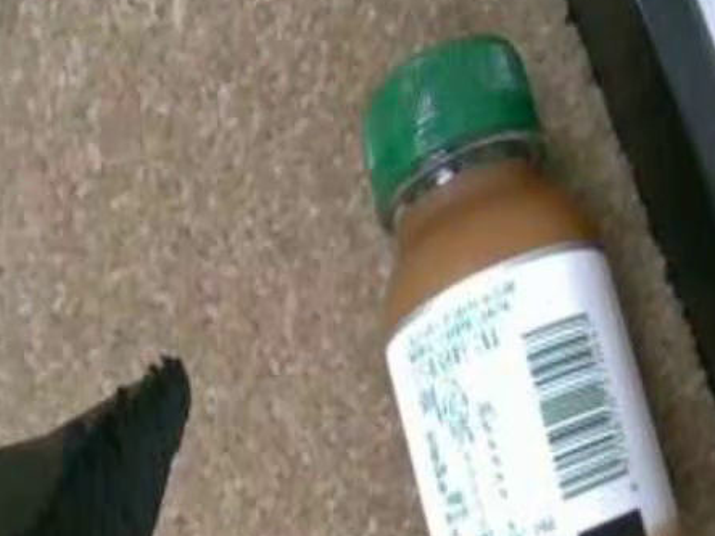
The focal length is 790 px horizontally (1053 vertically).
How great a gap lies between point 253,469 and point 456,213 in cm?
8.5

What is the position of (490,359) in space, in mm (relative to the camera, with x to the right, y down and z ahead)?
(26, 14, 154)

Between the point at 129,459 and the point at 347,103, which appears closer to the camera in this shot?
the point at 129,459

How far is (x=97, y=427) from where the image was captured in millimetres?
107

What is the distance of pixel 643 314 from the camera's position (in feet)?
0.651

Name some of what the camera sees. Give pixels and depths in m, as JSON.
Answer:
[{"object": "green-capped bottle", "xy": [530, 453], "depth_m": 0.149}]

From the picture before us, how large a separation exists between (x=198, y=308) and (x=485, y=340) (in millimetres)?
99

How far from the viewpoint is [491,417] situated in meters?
0.152

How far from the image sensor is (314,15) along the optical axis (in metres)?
0.233

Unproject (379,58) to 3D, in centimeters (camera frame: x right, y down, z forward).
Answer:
(0.7, -4.3, 22.7)

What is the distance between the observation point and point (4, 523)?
0.299 feet

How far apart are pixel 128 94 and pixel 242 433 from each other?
0.082m

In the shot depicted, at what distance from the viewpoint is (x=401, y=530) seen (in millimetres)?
205

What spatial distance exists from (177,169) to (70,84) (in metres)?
0.039

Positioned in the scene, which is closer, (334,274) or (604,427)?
(604,427)

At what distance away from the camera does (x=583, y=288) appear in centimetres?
15.8

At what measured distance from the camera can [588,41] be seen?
0.676 ft

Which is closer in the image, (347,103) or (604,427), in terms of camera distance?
(604,427)
